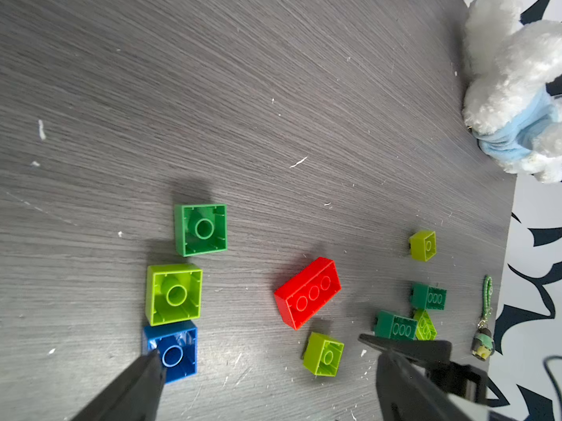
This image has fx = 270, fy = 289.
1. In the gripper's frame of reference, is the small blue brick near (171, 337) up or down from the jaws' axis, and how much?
58 millimeters down
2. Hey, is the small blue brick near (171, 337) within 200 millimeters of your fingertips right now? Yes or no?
Yes
